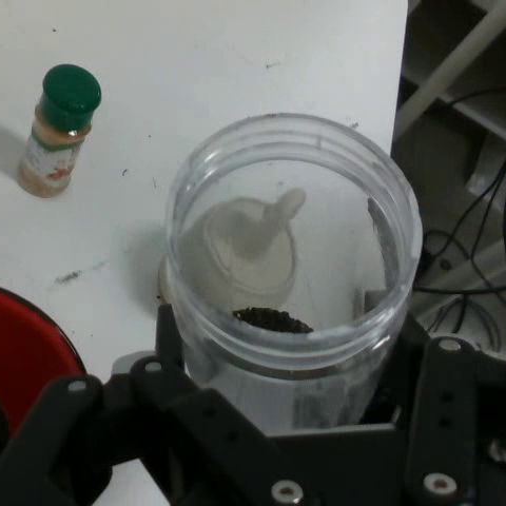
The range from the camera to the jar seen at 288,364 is 154 millimetres.
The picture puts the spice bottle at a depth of 384 millimetres.
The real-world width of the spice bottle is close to 33 millimetres.
